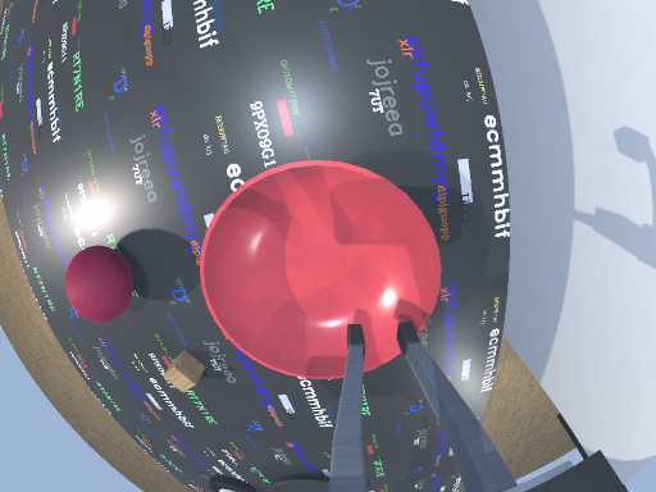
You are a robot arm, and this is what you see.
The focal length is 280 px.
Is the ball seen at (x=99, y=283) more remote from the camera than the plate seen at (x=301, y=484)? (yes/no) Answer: No.
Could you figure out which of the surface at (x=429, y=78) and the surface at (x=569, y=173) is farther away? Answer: The surface at (x=569, y=173).
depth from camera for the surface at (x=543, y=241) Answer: 54.6 centimeters.
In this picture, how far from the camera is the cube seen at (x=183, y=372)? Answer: 21.9 centimeters.
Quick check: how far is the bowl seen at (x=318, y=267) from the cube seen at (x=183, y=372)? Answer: 16.8 centimeters.
